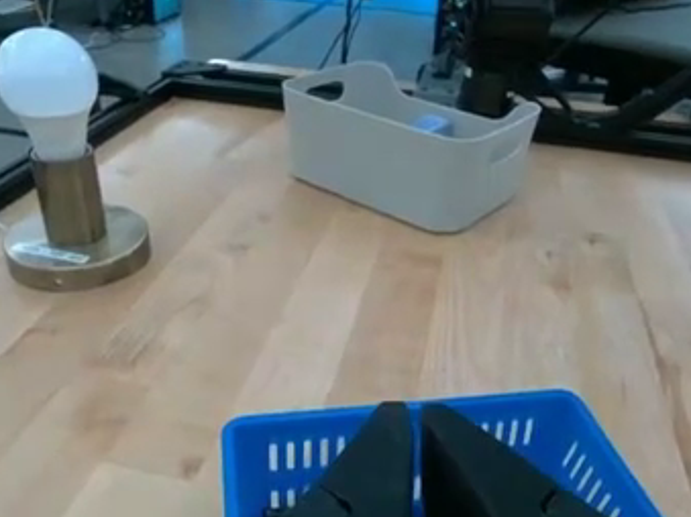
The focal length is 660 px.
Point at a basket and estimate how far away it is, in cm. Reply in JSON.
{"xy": [418, 159], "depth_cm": 50.5}
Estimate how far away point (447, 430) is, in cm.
9.3
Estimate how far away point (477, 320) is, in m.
0.438
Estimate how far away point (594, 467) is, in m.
0.268
